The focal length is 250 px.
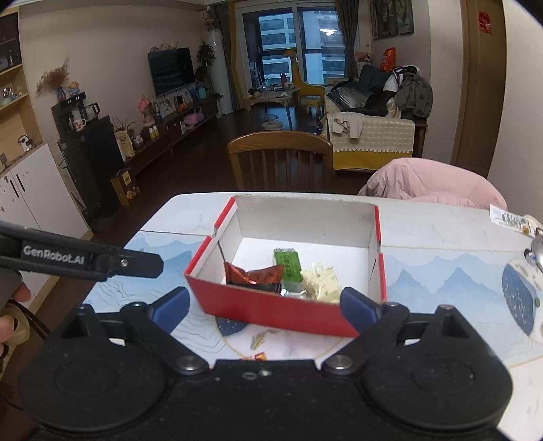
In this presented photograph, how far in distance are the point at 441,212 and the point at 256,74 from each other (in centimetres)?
486.8

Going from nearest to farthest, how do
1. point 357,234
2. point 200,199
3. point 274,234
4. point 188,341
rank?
1. point 188,341
2. point 357,234
3. point 274,234
4. point 200,199

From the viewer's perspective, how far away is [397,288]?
1.334ft

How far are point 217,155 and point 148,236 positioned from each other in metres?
2.488

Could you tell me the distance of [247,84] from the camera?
4.350 m

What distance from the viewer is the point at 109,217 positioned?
212.6 centimetres

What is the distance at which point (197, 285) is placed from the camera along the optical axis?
1.152 feet

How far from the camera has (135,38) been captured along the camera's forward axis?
225.3cm

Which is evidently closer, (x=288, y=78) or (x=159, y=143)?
(x=159, y=143)

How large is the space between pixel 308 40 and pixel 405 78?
3173 millimetres

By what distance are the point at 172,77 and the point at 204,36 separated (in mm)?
1330

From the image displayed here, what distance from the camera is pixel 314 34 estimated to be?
3.581 m

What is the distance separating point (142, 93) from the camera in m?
2.687

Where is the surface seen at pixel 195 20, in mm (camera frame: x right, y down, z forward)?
(-1309, -3862, 3289)

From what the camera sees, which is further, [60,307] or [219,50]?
[219,50]

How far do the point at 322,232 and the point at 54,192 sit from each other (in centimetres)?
208.9

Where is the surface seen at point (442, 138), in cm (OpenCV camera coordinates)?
(149.0, -79.2, 166.2)

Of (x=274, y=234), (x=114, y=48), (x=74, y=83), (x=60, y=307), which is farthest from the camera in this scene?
(x=114, y=48)

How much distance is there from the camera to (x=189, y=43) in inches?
131.37

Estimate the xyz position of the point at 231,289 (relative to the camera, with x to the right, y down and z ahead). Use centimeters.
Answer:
(-4.7, 7.6, 32.6)

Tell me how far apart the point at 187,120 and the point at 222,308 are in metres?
3.715

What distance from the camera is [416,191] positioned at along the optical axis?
711 millimetres
